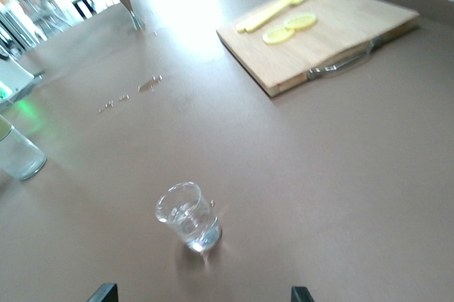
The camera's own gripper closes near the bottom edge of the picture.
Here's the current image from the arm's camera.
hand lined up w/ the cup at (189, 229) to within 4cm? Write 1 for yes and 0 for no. 1
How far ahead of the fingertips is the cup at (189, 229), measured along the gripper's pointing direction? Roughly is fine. 12cm
